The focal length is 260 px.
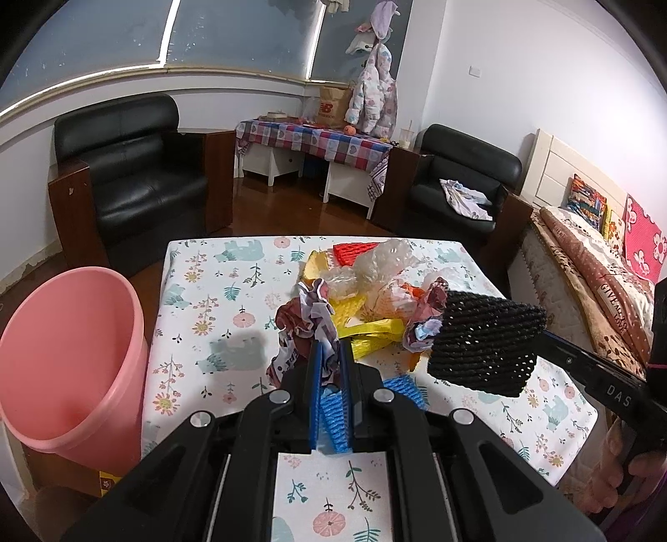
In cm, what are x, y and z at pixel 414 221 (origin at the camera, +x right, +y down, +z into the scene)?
(49.9, -37.5, 147.8)

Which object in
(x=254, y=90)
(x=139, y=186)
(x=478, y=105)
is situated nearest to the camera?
(x=139, y=186)

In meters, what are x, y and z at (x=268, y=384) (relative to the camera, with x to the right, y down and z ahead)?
(-0.056, 0.089, 0.209)

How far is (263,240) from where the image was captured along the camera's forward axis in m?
0.361

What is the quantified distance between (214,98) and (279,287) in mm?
1942

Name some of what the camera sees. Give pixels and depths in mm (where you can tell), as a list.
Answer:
- clear crinkled plastic wrapper [384,267]
- crumpled printed paper [311,317]: 142 mm
- pink bin [63,359]

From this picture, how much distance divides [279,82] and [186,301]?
2.421 metres

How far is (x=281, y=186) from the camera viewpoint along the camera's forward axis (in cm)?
203.0

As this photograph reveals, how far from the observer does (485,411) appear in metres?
0.208

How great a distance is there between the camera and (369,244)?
0.380 metres

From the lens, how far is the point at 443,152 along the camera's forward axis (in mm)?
1607

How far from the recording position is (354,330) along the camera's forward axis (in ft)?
0.777

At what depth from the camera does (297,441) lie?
0.219 ft

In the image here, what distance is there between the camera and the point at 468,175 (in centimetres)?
154.4

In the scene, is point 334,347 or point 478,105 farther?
point 478,105

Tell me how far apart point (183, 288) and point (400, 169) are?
1425mm

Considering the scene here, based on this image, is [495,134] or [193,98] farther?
[495,134]

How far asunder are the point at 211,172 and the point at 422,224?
1196 millimetres
